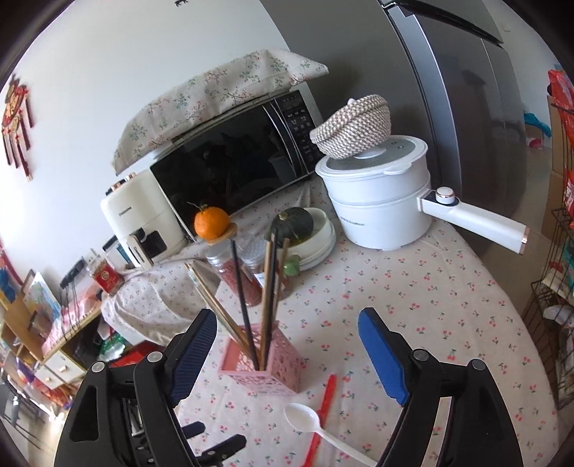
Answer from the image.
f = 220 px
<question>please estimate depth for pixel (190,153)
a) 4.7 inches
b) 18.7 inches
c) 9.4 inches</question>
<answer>b</answer>
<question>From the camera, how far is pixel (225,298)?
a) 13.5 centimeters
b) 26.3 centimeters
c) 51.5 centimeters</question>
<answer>c</answer>
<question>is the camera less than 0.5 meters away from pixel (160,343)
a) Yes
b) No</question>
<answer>b</answer>
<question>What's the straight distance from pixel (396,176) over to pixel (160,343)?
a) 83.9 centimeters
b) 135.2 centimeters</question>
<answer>a</answer>
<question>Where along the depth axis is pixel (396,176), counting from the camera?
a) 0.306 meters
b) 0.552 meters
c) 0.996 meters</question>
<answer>a</answer>
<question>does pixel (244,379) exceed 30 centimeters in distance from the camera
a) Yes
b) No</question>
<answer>b</answer>
